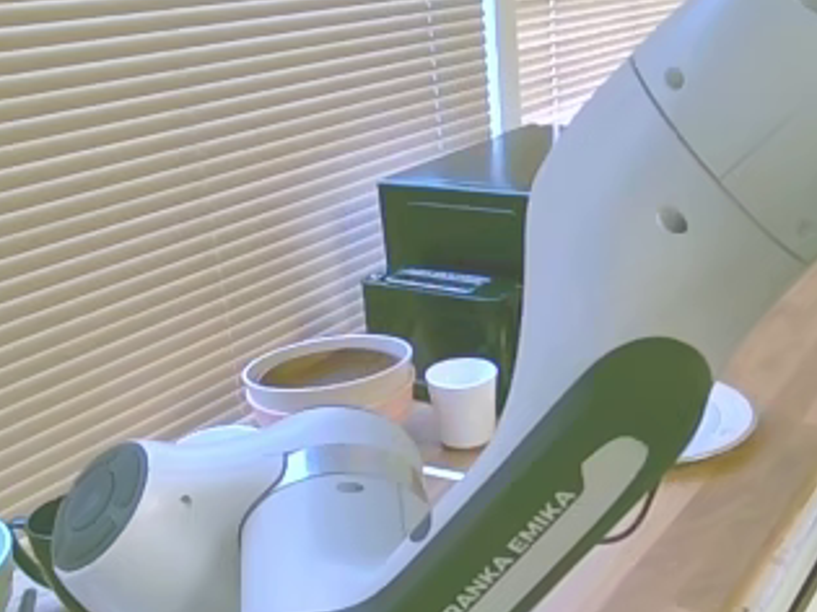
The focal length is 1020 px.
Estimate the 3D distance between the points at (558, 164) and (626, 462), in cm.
11.8
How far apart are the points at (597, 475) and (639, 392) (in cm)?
3.8
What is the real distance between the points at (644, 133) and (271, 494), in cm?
24.1
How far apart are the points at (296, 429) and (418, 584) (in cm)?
13.7
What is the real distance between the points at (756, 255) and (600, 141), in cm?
7.1
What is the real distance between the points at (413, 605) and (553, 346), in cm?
11.7
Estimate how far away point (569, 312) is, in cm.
37.8
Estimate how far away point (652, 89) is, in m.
0.388
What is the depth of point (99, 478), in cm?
49.3
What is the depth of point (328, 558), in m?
0.449
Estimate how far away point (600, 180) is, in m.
0.374
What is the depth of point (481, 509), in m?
0.389
